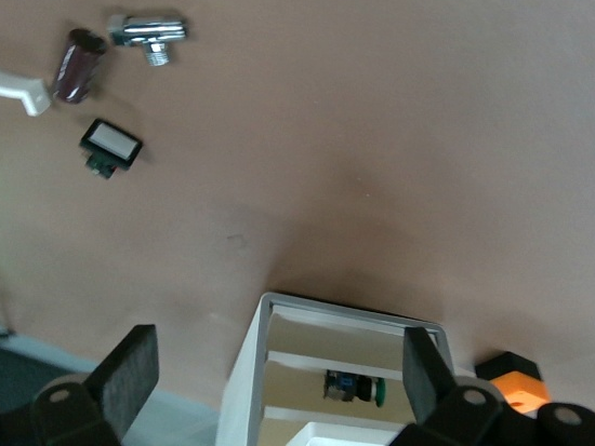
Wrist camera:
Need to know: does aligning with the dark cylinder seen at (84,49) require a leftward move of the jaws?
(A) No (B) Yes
B

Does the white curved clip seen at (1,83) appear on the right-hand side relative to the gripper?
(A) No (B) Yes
A

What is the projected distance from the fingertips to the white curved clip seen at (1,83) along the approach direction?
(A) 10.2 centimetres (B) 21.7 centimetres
B

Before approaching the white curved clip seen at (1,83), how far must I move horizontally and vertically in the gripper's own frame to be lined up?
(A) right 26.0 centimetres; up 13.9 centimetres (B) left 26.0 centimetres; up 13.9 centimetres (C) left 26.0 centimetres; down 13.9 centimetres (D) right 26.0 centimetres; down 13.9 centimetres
B

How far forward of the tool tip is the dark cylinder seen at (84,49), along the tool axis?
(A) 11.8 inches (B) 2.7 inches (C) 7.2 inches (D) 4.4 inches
C

